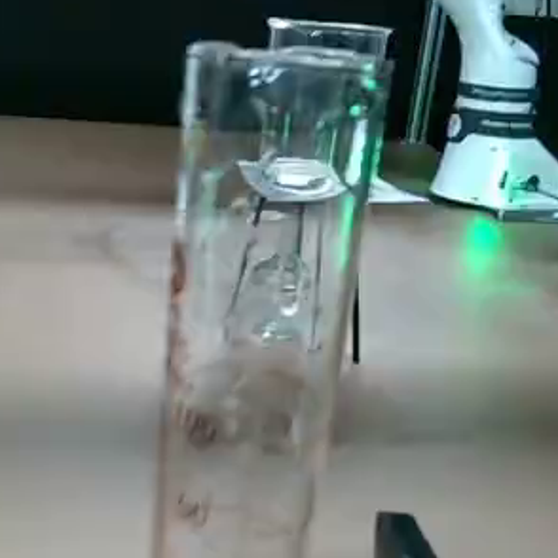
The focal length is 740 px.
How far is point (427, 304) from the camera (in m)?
0.710
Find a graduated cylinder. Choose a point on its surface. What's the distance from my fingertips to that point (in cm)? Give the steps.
Where the fingertips would meet: pixel (165, 522), depth ~ 15.6 cm
Graduated cylinder: pixel (249, 388), depth ~ 14.8 cm
Forward = object depth - fingertip depth = 14.8 - 15.6 = -0.8 cm
Right of the fingertips ~ 1.7 cm
Down from the fingertips ~ -3.0 cm
Straight-line distance = sqrt(forward**2 + right**2 + down**2) = sqrt((-0.8)**2 + 1.7**2 + (-3.0)**2) = 3.5 cm
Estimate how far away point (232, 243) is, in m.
0.138
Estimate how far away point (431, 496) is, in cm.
41.4
